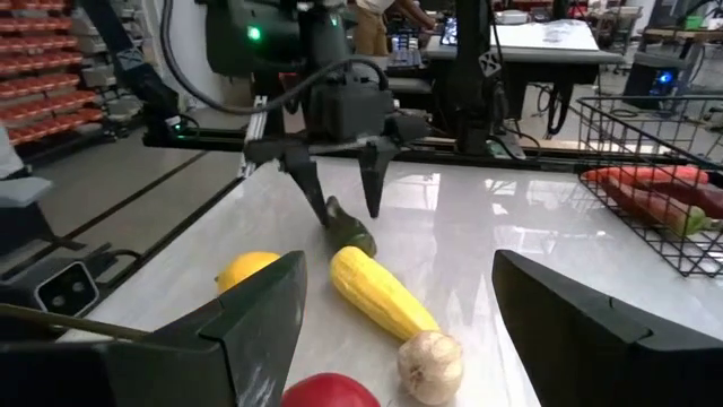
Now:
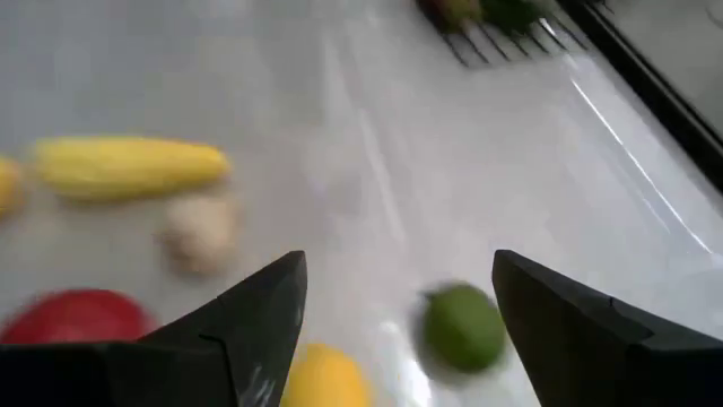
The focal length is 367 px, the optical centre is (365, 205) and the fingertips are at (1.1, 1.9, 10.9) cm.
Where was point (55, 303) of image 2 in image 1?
[323, 382]
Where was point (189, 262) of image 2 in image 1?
[423, 393]
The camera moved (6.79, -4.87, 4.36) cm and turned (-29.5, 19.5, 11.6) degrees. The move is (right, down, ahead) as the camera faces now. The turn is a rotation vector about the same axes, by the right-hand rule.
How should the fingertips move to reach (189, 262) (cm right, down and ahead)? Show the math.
Match in image 1: (423, 393)
Lens distortion: small
Without the rotation = (423, 393) rotated by (29.5, -19.5, -11.6) degrees = (310, 188)
Disparity in x = 310 - 189 = 121 px
Pixels from centre = 310 - 365 = -55 px
Depth = (focal length * move right - pixels from centre * move ahead) / disparity = (367 * 6.79 - (-55) * 4.36) / 121 = (2491.93 - (-239.8)) / 121 = 2731.73 / 121 = 22.6 cm
Right of the camera ≈ -11.0 cm
Down from the camera ≈ 3.6 cm
Offset = (right, down, depth) - fingertips = (-11.0, 3.6, 22.6) - (1.1, 1.9, 10.9) = (-12.1, 1.7, 11.7) cm
Between the fingers? no
